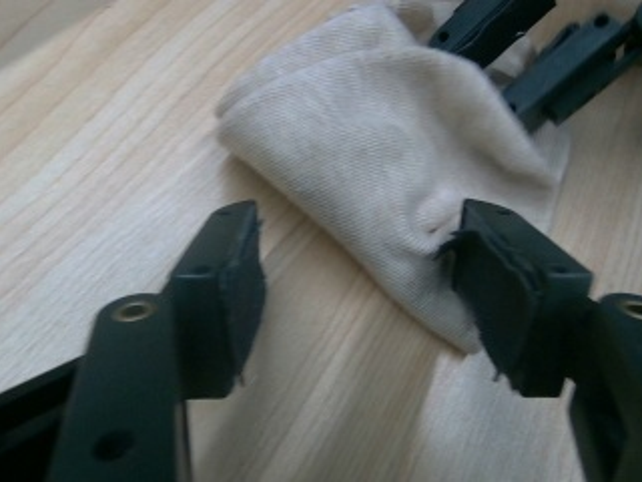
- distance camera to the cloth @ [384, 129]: 10.4 cm
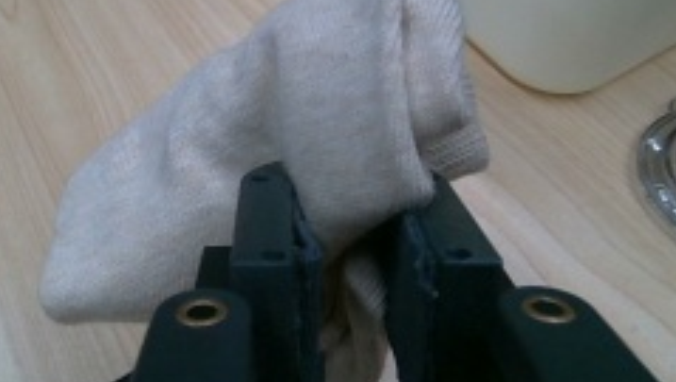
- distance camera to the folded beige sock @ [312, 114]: 8.7 cm
